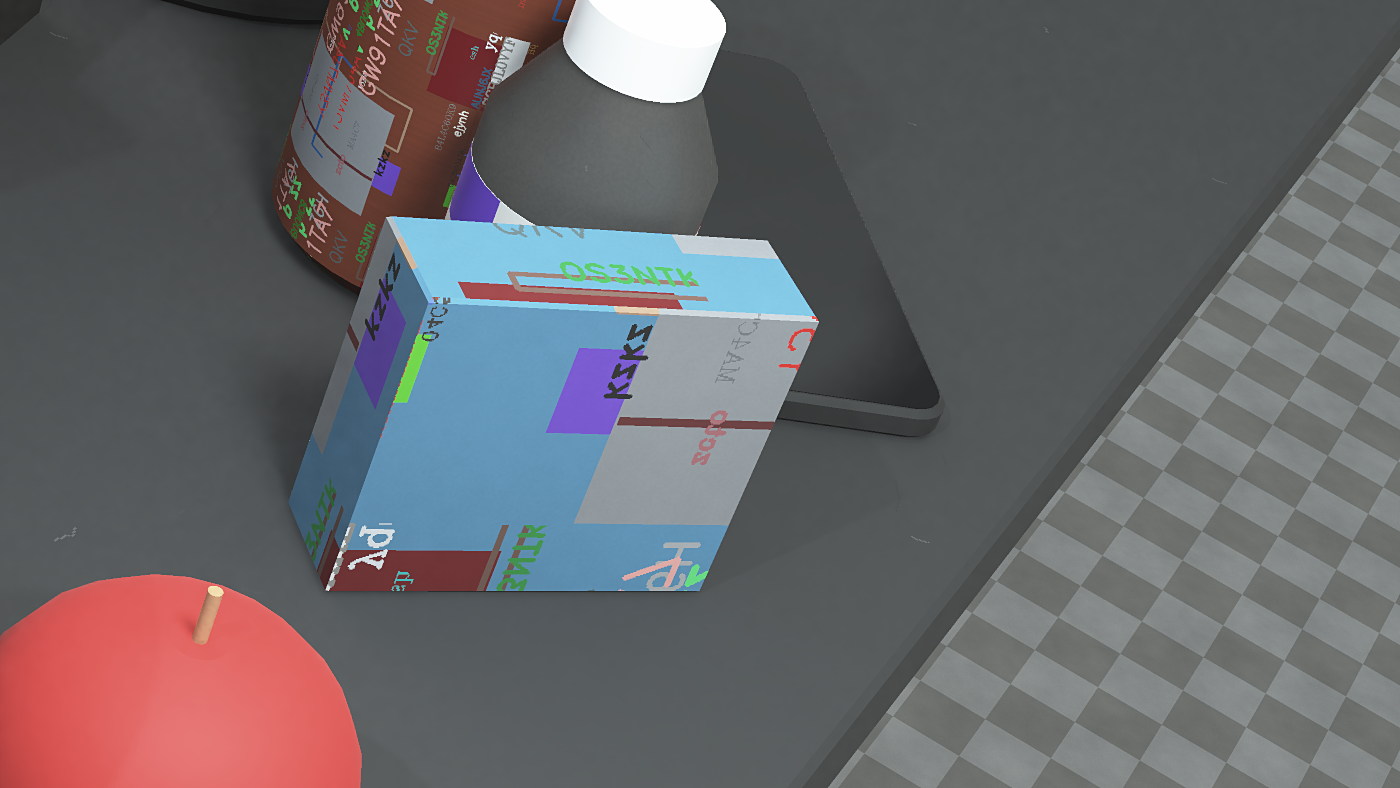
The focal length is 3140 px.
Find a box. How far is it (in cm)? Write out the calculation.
Position in the image: (546, 408)
Opposite edges: (323, 401), (770, 429)
Size in pixels = √((770 - 323)² + (429 - 401)²) = 448 px
Physical size ≈ 8.9 cm
Distance = focal length × physical size / size in pixels = 3140 × 8.9 / 448 = 62.4 cm
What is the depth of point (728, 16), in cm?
87.0
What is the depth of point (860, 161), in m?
0.829
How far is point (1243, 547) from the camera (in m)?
2.387
